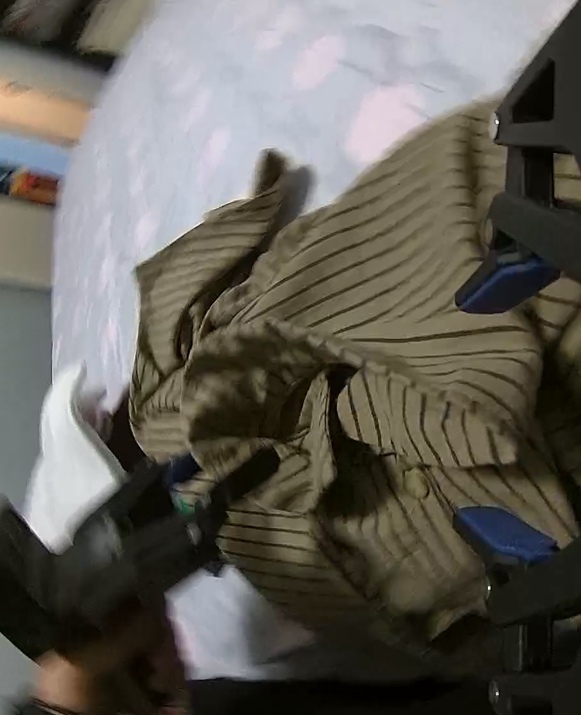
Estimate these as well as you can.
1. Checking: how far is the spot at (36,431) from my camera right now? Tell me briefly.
1737 mm.
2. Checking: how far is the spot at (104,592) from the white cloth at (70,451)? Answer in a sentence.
They're about 292 mm apart.
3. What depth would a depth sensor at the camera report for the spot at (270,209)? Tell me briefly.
387 mm from the camera.
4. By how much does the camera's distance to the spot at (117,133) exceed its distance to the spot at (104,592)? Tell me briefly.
Something like 788 mm.
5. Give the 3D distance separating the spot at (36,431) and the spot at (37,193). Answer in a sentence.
That's roughly 2620 mm.
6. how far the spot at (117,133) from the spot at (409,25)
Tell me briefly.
approx 869 mm
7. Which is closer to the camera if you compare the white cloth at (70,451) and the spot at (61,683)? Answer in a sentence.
That's the spot at (61,683).
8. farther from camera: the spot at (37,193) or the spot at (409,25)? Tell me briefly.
Farther: the spot at (37,193)
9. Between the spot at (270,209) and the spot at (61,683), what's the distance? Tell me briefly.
Roughly 377 mm.
